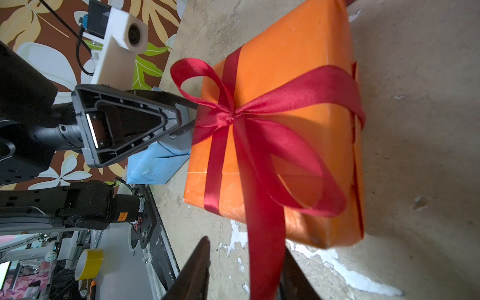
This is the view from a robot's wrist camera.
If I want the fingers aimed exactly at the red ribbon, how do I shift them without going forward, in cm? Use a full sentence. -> The gripper is lined up with the red ribbon once it moves 1.3 centimeters right and 5.0 centimeters up.
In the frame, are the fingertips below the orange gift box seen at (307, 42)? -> Yes.
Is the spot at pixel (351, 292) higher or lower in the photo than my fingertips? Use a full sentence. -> In the photo, the spot at pixel (351, 292) appears lower than the fingertips.
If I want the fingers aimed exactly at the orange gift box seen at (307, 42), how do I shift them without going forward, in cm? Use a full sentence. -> The gripper is lined up with the orange gift box once it moves 3.9 centimeters right and 9.6 centimeters up.
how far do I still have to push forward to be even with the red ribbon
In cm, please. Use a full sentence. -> The gripper's remaining advance to be level with the red ribbon is 2.6 centimeters.
